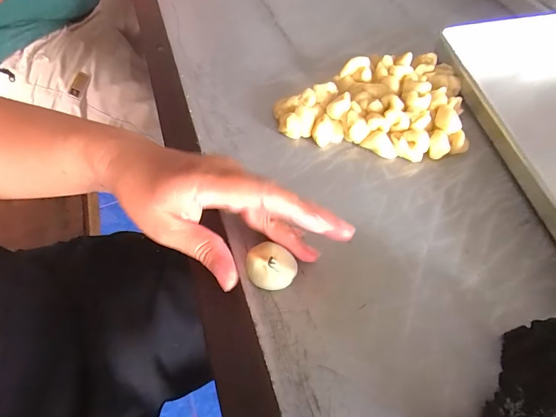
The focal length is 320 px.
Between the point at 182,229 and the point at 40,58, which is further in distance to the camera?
the point at 40,58

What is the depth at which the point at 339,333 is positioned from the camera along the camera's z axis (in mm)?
239

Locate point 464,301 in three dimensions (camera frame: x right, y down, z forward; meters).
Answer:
(0.144, 0.072, 0.249)

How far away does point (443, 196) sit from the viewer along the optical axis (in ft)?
0.986

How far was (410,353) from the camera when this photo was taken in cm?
23.1

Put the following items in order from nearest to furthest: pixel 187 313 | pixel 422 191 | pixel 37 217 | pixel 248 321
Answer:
pixel 248 321 < pixel 422 191 < pixel 187 313 < pixel 37 217

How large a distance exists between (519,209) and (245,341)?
0.860 ft

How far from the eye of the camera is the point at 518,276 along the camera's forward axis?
0.842 feet

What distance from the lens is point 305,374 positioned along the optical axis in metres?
0.223

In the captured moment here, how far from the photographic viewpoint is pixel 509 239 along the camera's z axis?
27.4 cm

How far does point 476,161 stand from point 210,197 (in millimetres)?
268

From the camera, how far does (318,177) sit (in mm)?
313

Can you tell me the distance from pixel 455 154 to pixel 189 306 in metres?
0.330

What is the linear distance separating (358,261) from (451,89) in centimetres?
24.0

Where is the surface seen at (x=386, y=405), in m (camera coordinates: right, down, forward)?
(0.072, 0.130, 0.213)

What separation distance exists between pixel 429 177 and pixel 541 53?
0.287 meters

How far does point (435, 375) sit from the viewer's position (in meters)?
0.222

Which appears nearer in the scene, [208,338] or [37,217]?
[208,338]

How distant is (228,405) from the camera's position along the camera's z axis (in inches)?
8.38

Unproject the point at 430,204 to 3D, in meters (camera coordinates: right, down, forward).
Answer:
(0.140, -0.004, 0.296)

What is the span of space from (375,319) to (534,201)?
0.596ft

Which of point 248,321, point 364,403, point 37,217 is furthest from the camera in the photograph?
point 37,217

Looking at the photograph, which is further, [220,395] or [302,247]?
[302,247]
